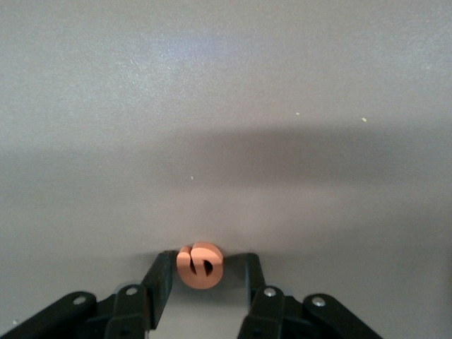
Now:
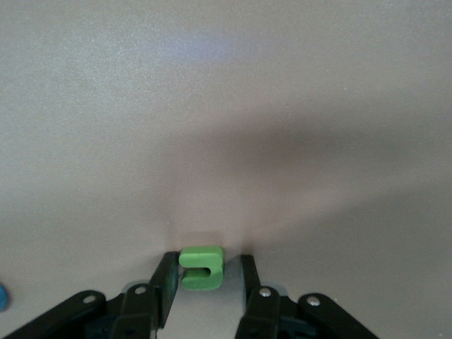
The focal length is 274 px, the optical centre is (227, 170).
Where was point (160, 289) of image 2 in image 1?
on the gripper
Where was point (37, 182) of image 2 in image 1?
out of view
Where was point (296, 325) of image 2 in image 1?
on the gripper
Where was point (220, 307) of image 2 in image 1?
out of view
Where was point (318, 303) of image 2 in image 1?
on the gripper
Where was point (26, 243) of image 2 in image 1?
out of view
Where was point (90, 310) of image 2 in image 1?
on the gripper
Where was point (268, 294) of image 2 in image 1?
on the gripper
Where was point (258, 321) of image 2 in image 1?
on the gripper
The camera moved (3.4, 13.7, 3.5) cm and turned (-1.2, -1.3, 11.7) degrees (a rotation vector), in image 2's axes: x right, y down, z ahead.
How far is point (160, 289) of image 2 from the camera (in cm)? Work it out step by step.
Same point in image 1: it moves with the camera, so can't triangulate
Estimated depth ≈ 12.6 cm
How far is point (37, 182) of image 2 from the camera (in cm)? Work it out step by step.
Same point in image 1: out of view, so can't triangulate
Estimated depth ≈ 14.8 cm
